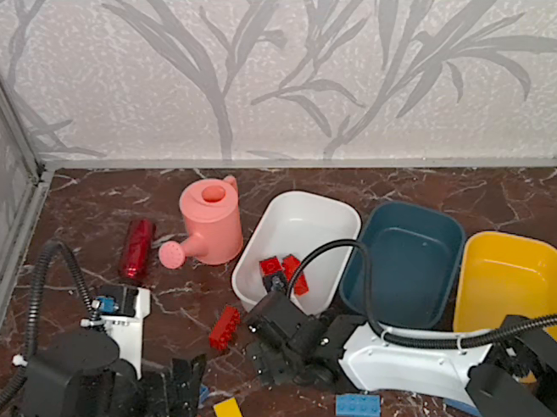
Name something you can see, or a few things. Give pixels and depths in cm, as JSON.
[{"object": "red lego", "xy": [220, 337], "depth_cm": 96.5}, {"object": "red handled tool", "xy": [137, 247], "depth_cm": 106.3}, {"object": "pink watering can", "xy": [209, 208], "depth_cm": 101.6}]
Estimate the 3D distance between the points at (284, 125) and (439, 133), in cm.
30.5
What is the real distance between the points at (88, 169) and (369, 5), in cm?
62.1
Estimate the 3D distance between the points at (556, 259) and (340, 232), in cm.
35.9
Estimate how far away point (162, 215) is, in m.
1.16
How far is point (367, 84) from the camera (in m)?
1.13
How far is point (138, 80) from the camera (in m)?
1.12
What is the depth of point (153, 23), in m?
1.03
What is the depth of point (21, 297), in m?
1.04
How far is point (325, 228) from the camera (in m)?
1.10
